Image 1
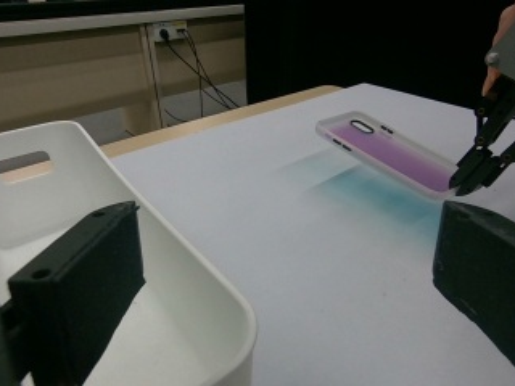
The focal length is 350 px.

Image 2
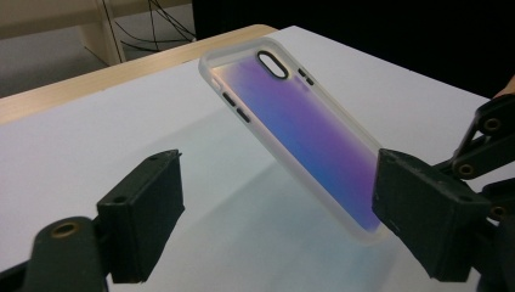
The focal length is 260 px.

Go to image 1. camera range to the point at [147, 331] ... 23.0 centimetres.
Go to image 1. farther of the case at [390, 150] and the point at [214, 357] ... The case at [390, 150].
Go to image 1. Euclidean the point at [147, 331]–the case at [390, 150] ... 27.3 centimetres.
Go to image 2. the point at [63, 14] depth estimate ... 122.2 centimetres.
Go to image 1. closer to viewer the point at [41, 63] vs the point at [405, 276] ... The point at [405, 276].
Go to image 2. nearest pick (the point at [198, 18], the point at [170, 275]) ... The point at [170, 275].
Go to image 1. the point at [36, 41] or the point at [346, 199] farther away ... The point at [36, 41].
